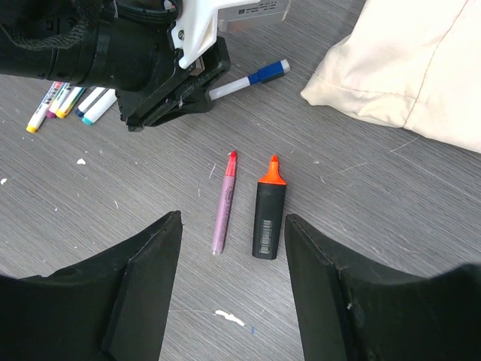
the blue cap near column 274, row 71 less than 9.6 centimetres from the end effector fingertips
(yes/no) No
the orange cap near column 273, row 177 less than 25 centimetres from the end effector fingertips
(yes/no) Yes
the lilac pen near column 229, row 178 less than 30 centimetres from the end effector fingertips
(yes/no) Yes
